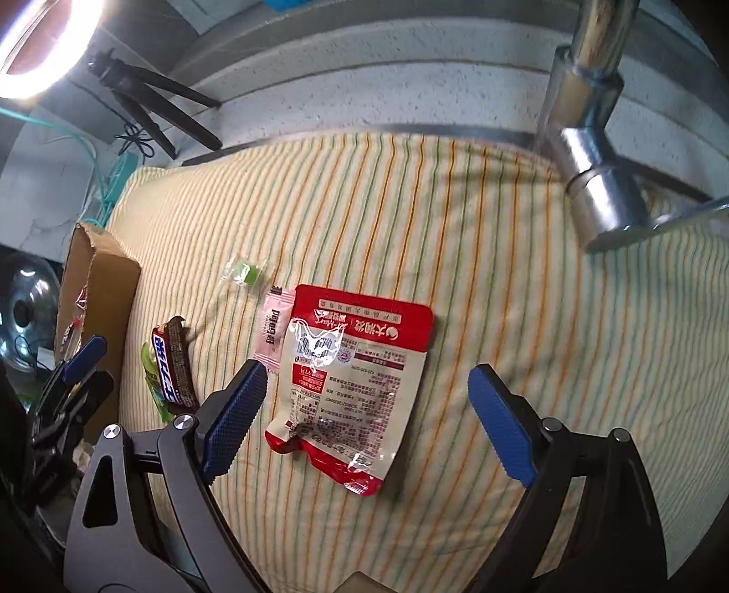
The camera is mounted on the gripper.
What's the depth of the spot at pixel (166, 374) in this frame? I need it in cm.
16.6 cm

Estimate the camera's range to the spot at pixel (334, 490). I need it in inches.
5.4 in

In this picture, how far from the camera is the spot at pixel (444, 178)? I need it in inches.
5.7 in

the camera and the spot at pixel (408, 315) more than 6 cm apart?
Yes

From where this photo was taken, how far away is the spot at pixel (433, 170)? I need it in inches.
5.8 in

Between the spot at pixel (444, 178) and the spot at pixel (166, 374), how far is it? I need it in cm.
23.3 cm

